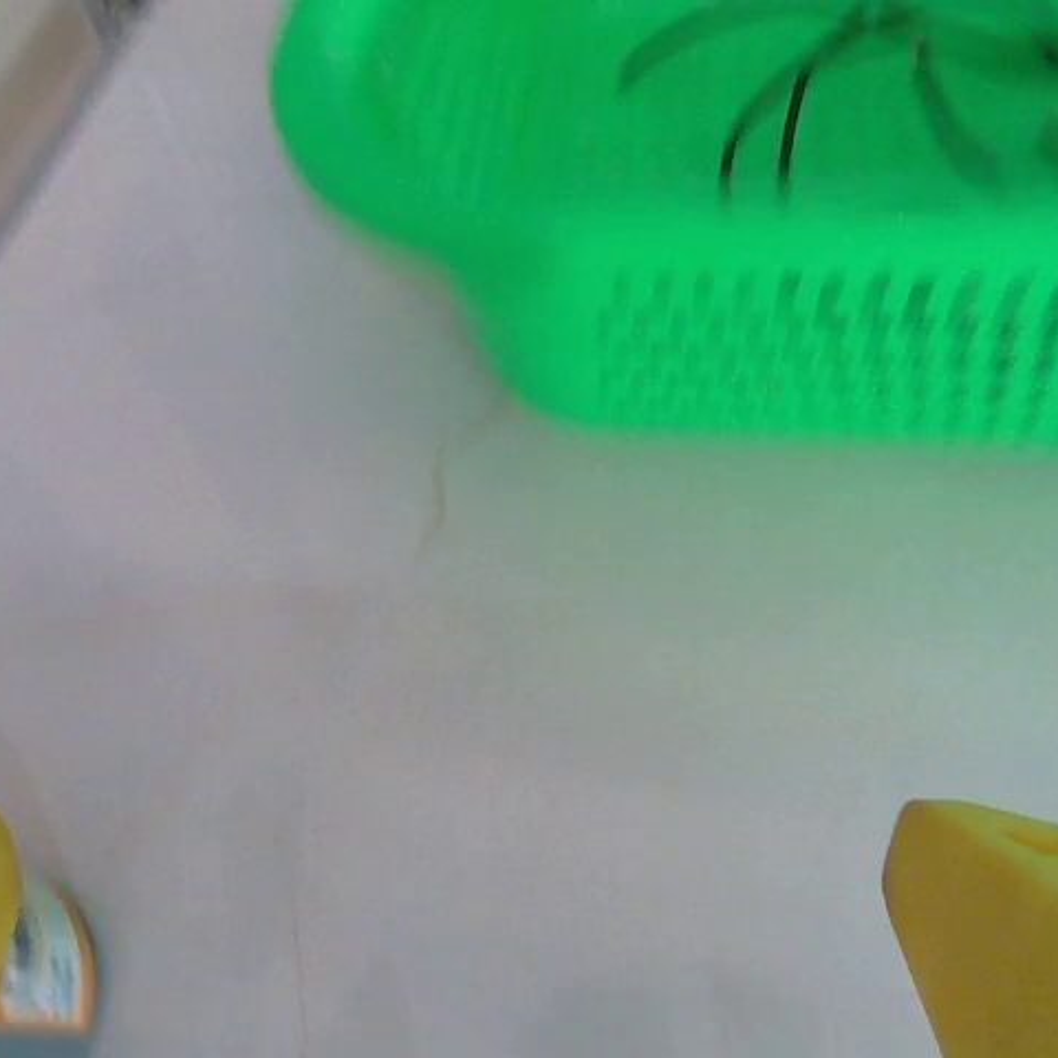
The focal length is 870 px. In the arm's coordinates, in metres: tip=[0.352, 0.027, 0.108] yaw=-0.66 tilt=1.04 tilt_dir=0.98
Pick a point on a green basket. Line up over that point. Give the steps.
Green basket: pixel (728, 214)
Where the gripper would land: (502, 960)
Offset right in the image: about 0.044 m
Offset up in the image: about 0.085 m
Image right, in the arm's axes = (cos(yaw), sin(yaw)) = (cos(-0.66), sin(-0.66)) = (0.790, -0.613)
Image up, in the arm's axes = (-sin(yaw), cos(yaw)) = (0.613, 0.790)
Move = offset right * image right + offset up * image up = 0.044 * (0.790, -0.613) + 0.085 * (0.613, 0.790) = (0.087, 0.040) m
Goal = tip + move = (0.352, 0.027) + (0.087, 0.040) = (0.439, 0.067) m
Length of the move = sqrt(0.087^2 + 0.040^2) = 0.096 m
Lined up to begin with (within 0.02 m)? 0.096 >= 0.02, so no
